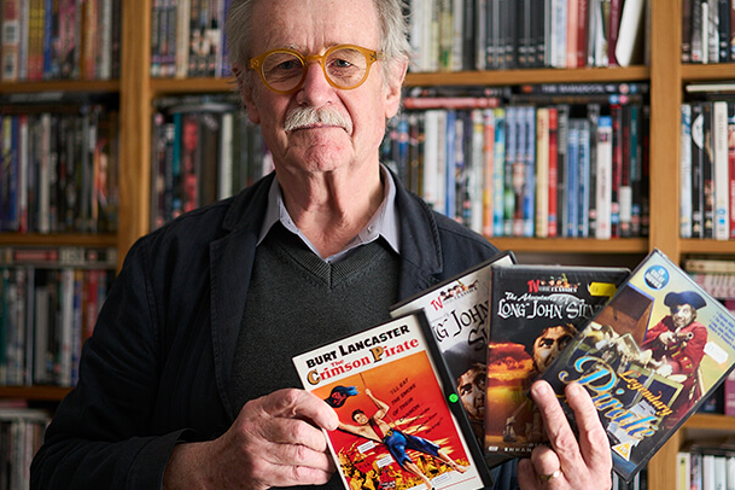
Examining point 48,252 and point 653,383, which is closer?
point 653,383

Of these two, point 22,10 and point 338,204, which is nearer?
point 338,204

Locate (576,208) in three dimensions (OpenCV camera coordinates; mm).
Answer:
(479, -85, 1848)

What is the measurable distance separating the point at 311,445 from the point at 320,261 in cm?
30

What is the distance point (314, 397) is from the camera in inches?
34.7

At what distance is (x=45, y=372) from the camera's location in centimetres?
210

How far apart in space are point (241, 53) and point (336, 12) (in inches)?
6.4

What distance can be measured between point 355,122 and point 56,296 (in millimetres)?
1324

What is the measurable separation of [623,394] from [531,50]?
1.17 m

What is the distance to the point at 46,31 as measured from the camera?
2.09 meters

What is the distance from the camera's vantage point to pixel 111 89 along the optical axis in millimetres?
2053

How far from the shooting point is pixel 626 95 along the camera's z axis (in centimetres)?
182

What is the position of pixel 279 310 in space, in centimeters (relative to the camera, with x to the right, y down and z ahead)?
(-12, 9, 108)

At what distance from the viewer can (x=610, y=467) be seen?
87cm

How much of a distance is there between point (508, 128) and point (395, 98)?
2.37 ft

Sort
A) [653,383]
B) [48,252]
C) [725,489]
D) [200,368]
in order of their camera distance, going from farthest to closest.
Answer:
1. [48,252]
2. [725,489]
3. [200,368]
4. [653,383]

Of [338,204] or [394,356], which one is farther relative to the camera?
[338,204]

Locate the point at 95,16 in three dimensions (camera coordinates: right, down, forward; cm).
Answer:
(-69, -58, 206)

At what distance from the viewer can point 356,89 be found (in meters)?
1.10

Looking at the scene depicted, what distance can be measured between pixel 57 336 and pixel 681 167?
1.59 m

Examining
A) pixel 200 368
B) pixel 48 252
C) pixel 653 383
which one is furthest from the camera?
pixel 48 252

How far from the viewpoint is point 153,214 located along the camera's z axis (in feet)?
6.67

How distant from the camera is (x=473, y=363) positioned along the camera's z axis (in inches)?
36.6
